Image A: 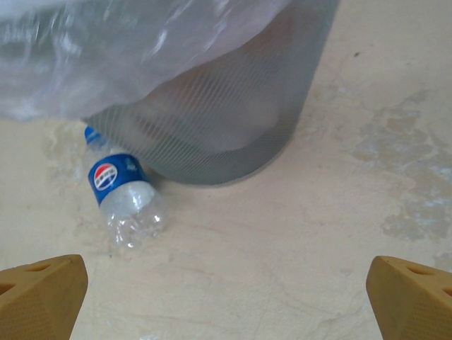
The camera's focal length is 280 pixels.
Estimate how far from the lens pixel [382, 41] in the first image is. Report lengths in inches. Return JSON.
{"estimate_in": 13.7}

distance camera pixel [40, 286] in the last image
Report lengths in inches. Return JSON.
{"estimate_in": 2.9}

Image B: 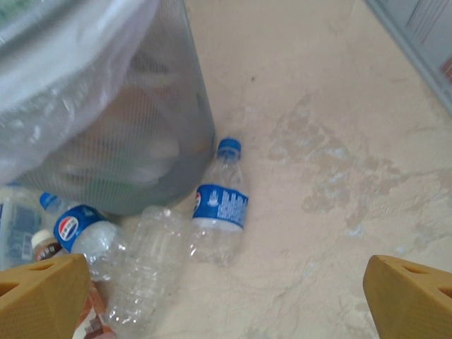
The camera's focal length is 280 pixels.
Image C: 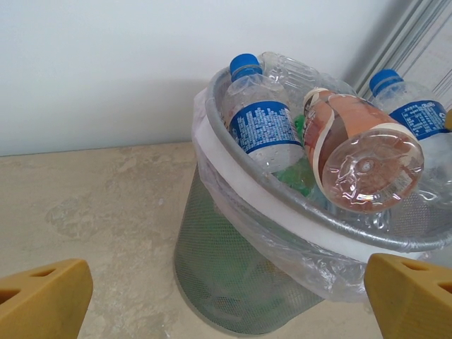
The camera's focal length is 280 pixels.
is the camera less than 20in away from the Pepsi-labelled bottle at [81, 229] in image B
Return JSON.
{"estimate": true}

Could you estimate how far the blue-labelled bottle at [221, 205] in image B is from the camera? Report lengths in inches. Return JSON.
{"estimate_in": 12.3}

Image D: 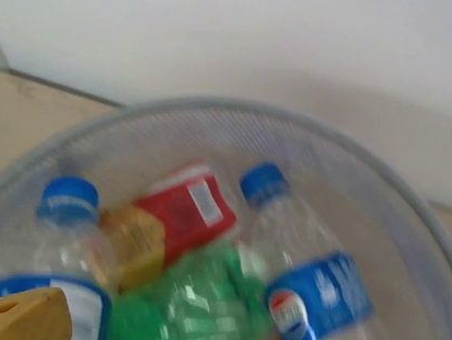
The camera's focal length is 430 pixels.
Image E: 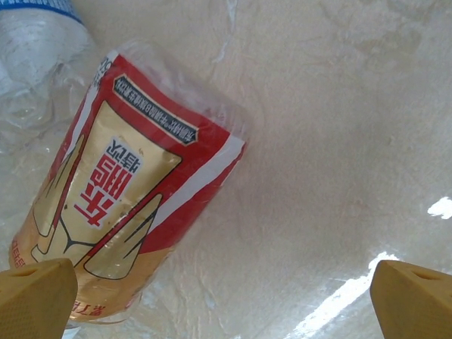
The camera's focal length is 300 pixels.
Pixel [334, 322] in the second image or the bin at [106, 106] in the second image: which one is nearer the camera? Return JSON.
{"estimate": "bin at [106, 106] in the second image"}

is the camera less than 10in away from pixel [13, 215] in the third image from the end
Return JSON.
{"estimate": false}

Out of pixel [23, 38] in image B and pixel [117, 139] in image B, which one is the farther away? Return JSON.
{"estimate": "pixel [117, 139] in image B"}

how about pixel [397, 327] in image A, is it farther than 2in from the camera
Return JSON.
{"estimate": true}

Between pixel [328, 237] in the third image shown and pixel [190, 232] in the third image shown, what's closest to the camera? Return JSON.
{"estimate": "pixel [328, 237] in the third image shown"}

